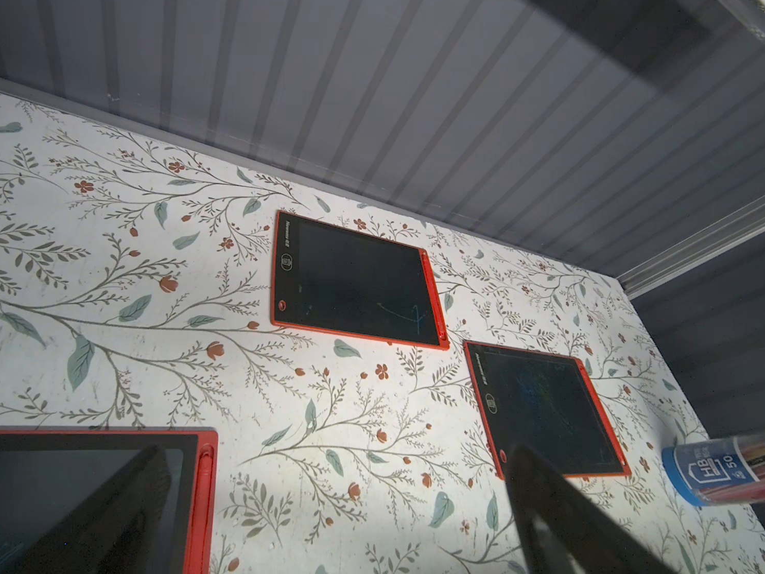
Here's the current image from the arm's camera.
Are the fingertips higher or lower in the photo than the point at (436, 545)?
higher
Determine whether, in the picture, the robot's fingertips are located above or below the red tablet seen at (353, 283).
below
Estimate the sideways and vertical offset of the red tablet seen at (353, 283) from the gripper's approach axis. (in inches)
right: 0.9 / down: 4.7
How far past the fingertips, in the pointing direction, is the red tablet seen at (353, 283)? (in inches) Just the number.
11.7
